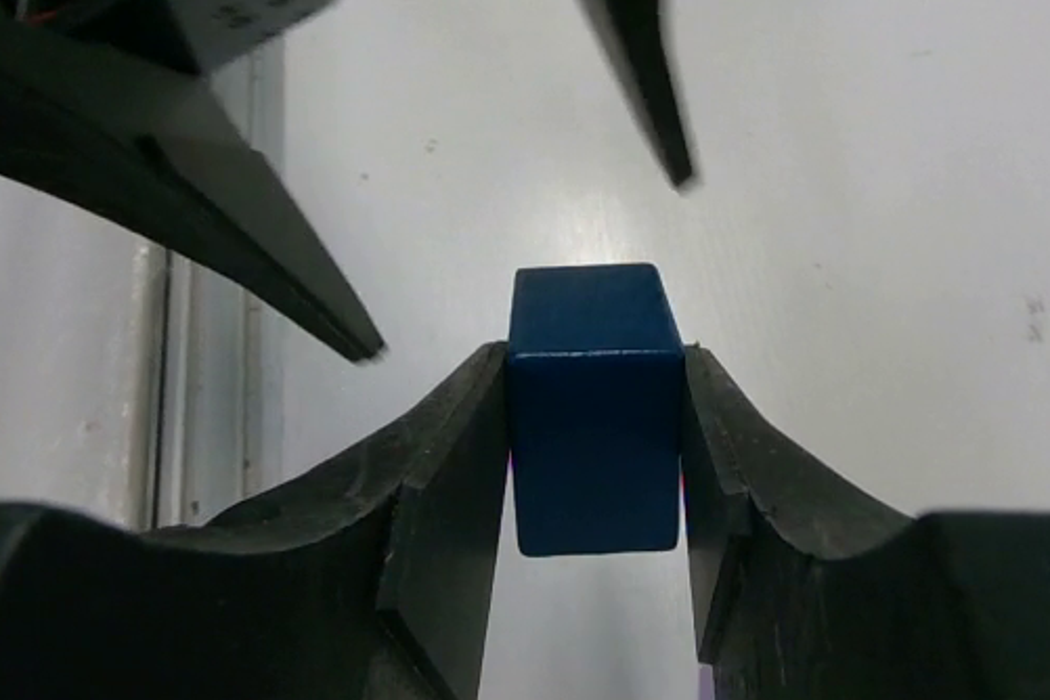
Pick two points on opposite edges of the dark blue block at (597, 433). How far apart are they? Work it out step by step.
Physical size: about 5.4 cm
Endpoints: (591, 266), (602, 551)
Apparent size = sqrt((602 - 591)^2 + (551 - 266)^2) = 285 px
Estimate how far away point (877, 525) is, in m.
0.072
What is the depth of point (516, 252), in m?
0.437
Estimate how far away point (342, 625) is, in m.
0.062
